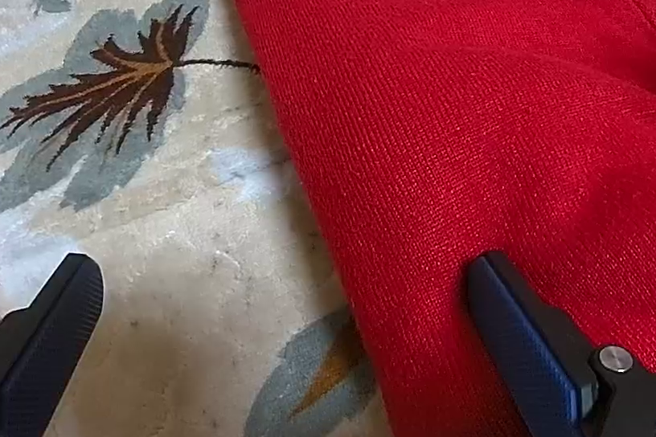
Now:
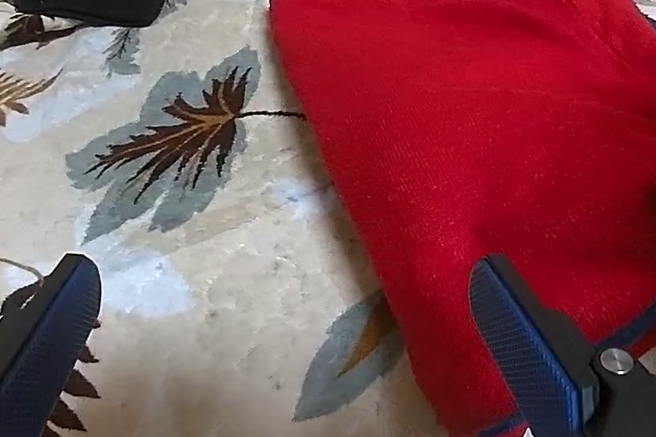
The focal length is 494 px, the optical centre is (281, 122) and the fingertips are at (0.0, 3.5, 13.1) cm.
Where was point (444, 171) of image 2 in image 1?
[432, 149]
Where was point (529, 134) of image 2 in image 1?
[540, 109]
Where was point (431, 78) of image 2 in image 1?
[418, 28]
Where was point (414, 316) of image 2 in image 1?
[389, 342]
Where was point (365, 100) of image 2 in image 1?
[335, 51]
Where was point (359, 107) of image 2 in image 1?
[327, 60]
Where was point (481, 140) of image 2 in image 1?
[480, 112]
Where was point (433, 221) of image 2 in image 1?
[417, 214]
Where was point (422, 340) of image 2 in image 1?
[399, 374]
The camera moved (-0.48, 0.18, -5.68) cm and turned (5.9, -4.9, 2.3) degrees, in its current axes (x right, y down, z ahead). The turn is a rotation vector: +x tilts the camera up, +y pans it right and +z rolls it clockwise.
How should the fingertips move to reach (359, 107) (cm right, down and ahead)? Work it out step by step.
Match in image 1: (327, 60)
Lens distortion: small
Without the rotation = (327, 60) rotated by (-5.9, 4.9, -2.3) degrees = (368, 108)
Disparity in x = 368 - 359 = 9 px, too small to triangulate
Estimated depth: about 21.8 cm
Right of the camera = (x - centre x) * depth / focal length = (359 - 281) * 21.8 / 494 = 3.4 cm
Down from the camera = (y - centre y) * depth / focal length = (107 - 122) * 21.8 / 494 = -0.7 cm
Offset = (right, down, depth) - fingertips = (3.4, -0.7, 21.8) - (0.0, 3.5, 13.1) = (3.4, -4.2, 8.7) cm
Between the fingers? no
